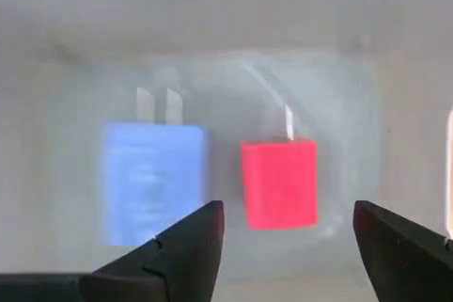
the translucent grey plastic tub at (x=267, y=74) target offset from the fingertips:
Left by 6 mm, up by 42 mm, forward by 77 mm
